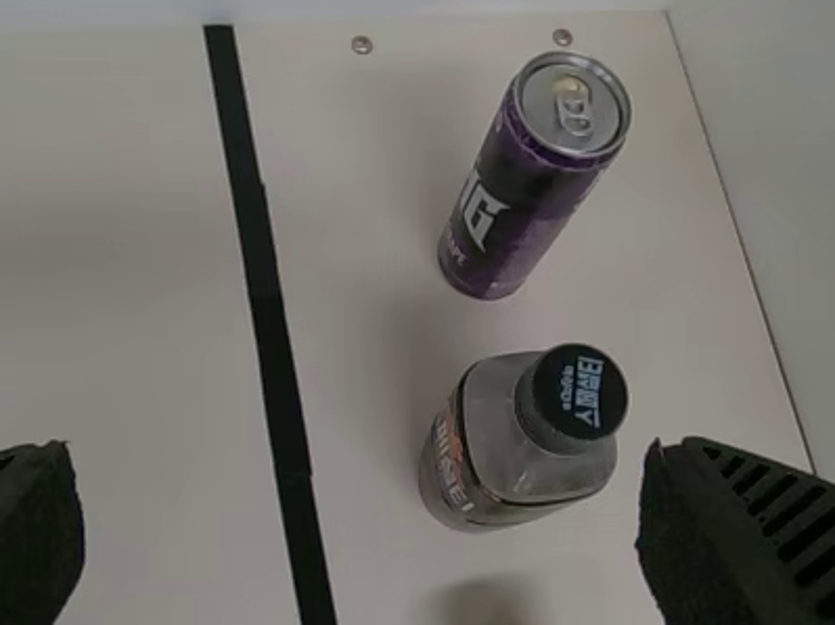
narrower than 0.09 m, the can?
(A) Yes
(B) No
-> (A)
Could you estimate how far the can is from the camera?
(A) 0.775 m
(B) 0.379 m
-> (B)
